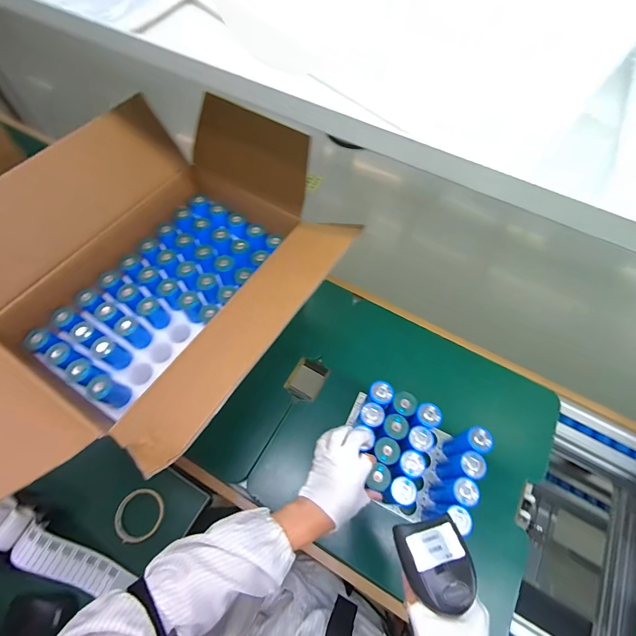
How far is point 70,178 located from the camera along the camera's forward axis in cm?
60.9

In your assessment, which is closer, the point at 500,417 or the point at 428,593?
the point at 428,593

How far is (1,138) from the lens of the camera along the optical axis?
0.961 meters

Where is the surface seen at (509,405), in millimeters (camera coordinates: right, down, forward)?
(397, 181, 715)

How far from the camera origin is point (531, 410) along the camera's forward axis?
0.699 m

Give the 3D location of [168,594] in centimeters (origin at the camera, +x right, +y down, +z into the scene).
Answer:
(-16.0, 29.6, 36.9)

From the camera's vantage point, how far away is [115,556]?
622 millimetres

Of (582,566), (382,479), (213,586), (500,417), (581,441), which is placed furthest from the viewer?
(582,566)

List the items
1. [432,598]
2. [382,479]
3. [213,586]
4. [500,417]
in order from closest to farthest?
[432,598]
[213,586]
[382,479]
[500,417]

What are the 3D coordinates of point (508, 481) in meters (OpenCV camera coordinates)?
(0.367, 0.314, 0.663)

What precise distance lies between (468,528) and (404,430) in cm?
15.8

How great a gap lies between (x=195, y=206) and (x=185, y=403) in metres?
0.489

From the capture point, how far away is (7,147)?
3.246 feet

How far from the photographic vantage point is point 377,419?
0.571 m

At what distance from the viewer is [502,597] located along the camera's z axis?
584 mm

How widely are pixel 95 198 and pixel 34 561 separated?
654 millimetres

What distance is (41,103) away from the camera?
1.083 metres

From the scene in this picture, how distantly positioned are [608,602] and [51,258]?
4.274ft

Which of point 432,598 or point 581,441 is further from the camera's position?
point 581,441

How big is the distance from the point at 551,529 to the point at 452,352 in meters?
0.765

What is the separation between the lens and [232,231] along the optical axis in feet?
2.388

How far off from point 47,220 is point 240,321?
418 mm

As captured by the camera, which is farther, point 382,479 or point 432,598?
point 382,479
